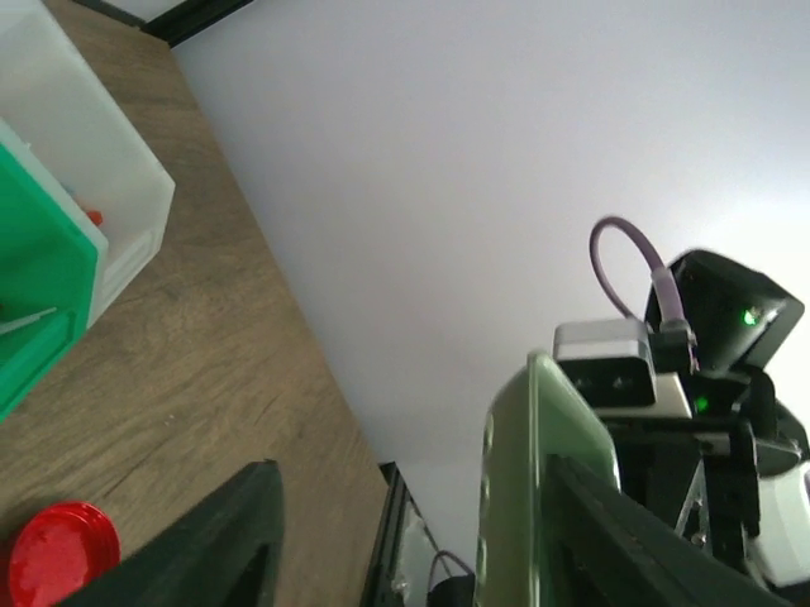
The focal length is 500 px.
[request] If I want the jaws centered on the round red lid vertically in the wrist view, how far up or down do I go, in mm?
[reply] down 171 mm
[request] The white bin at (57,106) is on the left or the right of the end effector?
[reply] left
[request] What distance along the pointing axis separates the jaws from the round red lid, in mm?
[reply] 127 mm
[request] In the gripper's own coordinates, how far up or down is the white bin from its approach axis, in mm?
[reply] up 55 mm
